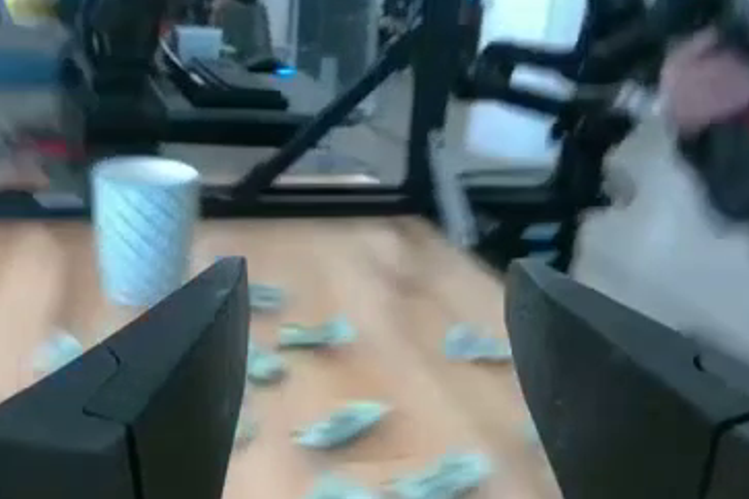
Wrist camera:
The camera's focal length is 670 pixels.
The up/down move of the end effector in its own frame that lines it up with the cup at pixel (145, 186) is 4.9 in down.
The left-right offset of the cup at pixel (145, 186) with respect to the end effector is 5.5 in to the left.
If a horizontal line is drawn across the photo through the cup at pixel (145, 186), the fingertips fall below it.
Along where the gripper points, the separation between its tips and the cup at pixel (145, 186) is 14.4 in.
